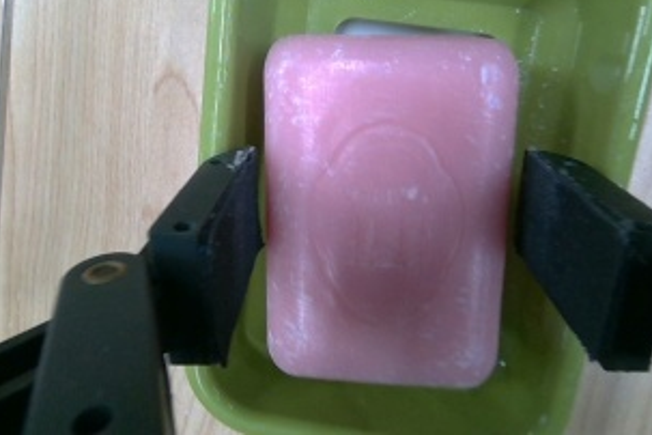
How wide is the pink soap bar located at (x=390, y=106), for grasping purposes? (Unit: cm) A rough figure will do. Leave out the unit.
4
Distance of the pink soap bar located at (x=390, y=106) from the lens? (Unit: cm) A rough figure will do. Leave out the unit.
8
